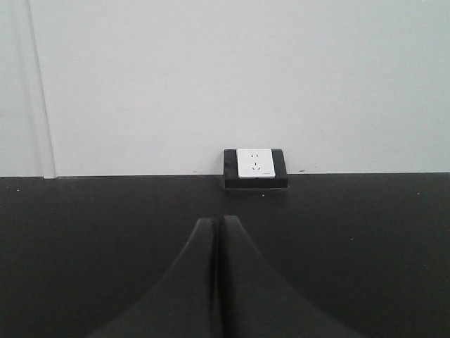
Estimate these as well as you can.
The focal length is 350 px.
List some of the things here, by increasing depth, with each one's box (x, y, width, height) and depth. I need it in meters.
1. black outlet box: [224, 149, 64, 40]; 0.794 m
2. white power outlet: [236, 149, 39, 29]; 0.821 m

